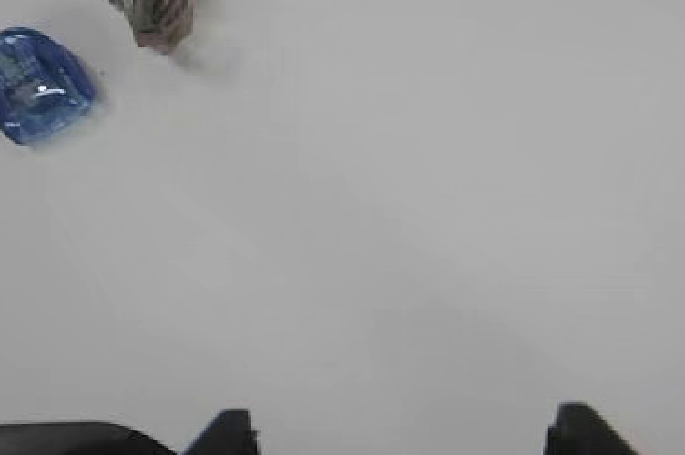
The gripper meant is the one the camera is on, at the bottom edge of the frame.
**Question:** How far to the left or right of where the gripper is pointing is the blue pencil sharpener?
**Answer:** 132 millimetres left

